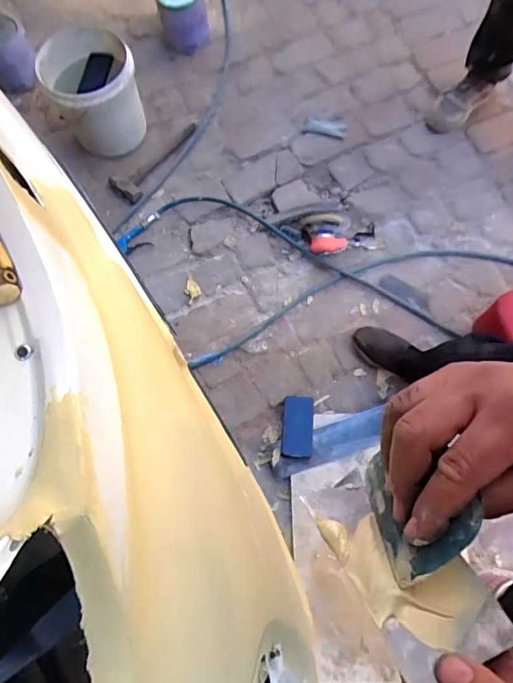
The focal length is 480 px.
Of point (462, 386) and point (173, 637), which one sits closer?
point (462, 386)

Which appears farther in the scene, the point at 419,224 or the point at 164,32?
the point at 164,32

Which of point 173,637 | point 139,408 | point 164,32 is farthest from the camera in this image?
point 164,32

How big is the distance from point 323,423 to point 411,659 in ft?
3.079

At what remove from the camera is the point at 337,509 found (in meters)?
0.316

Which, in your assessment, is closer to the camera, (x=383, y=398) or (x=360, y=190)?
(x=383, y=398)

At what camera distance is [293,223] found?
1343 millimetres

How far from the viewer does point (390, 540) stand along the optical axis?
0.284 meters

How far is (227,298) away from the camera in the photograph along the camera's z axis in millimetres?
1308

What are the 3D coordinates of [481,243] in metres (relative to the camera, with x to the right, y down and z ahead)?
(0.616, -0.269, 1.309)

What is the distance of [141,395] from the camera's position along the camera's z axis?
20.29 inches

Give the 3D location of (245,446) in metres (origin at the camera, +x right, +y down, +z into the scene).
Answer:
(-0.027, 0.260, 1.176)

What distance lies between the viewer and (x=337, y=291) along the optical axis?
1.290 m

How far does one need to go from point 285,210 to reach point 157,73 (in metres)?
0.624

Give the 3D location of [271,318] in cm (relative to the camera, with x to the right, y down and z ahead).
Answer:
(4.0, -6.1, 127.9)

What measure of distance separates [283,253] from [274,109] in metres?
0.475

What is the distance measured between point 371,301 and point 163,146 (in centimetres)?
83.8

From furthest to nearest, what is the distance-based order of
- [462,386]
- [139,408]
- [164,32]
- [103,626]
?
1. [164,32]
2. [139,408]
3. [103,626]
4. [462,386]

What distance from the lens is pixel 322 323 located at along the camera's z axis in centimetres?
127.3

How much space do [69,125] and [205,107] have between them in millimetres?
418

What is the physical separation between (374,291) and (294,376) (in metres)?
0.320

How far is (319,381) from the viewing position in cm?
122.8

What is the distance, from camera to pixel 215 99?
1.528 m
